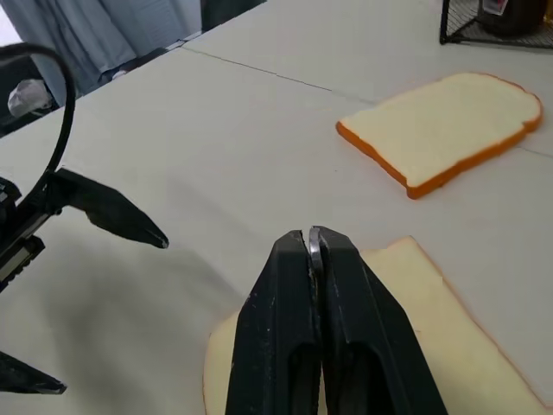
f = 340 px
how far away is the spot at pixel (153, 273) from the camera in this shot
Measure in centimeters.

around 24.5 centimeters

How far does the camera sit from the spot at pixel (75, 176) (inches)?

around 7.7 inches

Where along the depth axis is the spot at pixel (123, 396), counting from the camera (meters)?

around 0.186 meters

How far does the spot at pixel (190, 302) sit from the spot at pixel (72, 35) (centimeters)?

around 114.6 centimeters

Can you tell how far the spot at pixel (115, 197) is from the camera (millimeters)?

around 190 millimeters

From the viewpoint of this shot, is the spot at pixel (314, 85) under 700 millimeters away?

yes

